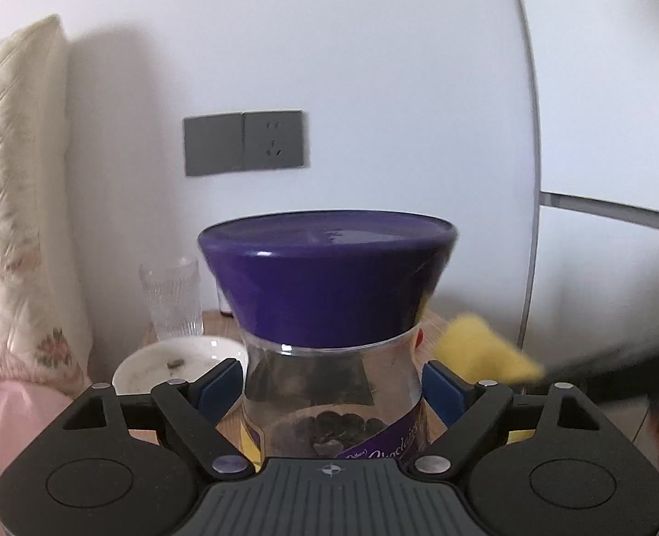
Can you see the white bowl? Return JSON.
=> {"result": true}
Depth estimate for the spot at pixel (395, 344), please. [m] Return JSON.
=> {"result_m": 0.112}
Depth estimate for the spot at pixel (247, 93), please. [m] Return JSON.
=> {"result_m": 0.435}
